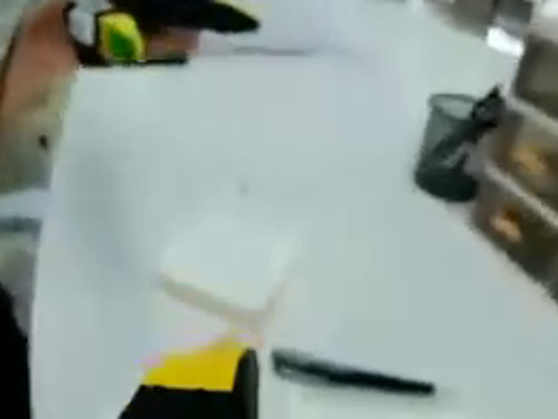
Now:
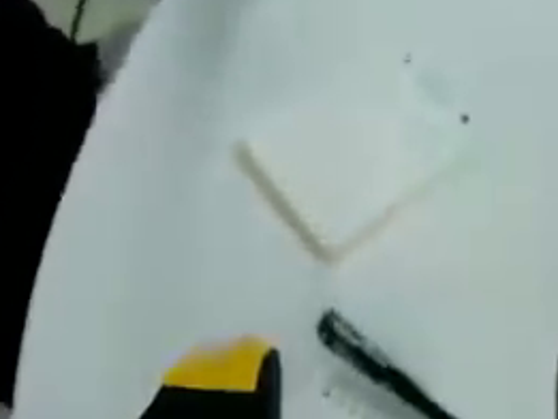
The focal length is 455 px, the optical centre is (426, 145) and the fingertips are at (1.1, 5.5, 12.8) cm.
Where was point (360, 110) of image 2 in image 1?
[229, 225]
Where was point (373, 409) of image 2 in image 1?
[347, 398]
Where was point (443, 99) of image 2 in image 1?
[280, 203]
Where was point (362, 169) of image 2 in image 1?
[250, 259]
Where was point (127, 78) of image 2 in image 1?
[48, 257]
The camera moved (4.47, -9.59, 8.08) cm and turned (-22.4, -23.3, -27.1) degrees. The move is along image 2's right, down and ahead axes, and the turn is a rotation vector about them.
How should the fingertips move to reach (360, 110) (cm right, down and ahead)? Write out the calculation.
Same point in image 1: (229, 225)
Lens distortion: large, but it has little effect on this depth
Without the rotation = (229, 225) rotated by (22.4, 23.3, 27.1) degrees = (445, -3)
Disparity in y = -3 - 110 = -113 px
Pixels from centre = -3 - 145 = -148 px
Depth = (focal length * move down - pixels from centre * move ahead) / disparity = (455 * (-9.59) - (-148) * 8.08) / (-113) = (-4363.45 - (-1195.84)) / (-113) = -3167.61 / (-113) = 28.0 cm
Right of the camera = (x - centre x) * depth / focal length = (360 - 426) * 28.0 / 455 = -4.1 cm
Down from the camera = (y - centre y) * depth / focal length = (110 - 145) * 28.0 / 455 = -2.2 cm
From the fingertips = (right, down, depth) - fingertips = (-4.1, -2.2, 28.0) - (1.1, 5.5, 12.8) = (-5.2, -7.7, 15.2) cm
Is that point where the fingertips would close? no
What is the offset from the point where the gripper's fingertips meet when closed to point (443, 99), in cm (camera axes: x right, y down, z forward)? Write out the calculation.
Same point in image 1: (280, 203)
Lens distortion: small
Without the rotation = (280, 203) rotated by (22.4, 23.3, 27.1) degrees = (496, -3)
Disparity in y = -3 - 99 = -102 px
Pixels from centre = -3 - 145 = -148 px
Depth = (focal length * move down - pixels from centre * move ahead) / disparity = (455 * (-9.59) - (-148) * 8.08) / (-102) = (-4363.45 - (-1195.84)) / (-102) = -3167.61 / (-102) = 31.1 cm
Right of the camera = (x - centre x) * depth / focal length = (443 - 426) * 31.1 / 455 = 1.2 cm
Down from the camera = (y - centre y) * depth / focal length = (99 - 145) * 31.1 / 455 = -3.1 cm
From the fingertips = (right, down, depth) - fingertips = (1.2, -3.1, 31.1) - (1.1, 5.5, 12.8) = (0.1, -8.6, 18.3) cm
Is that point where the fingertips would close? no
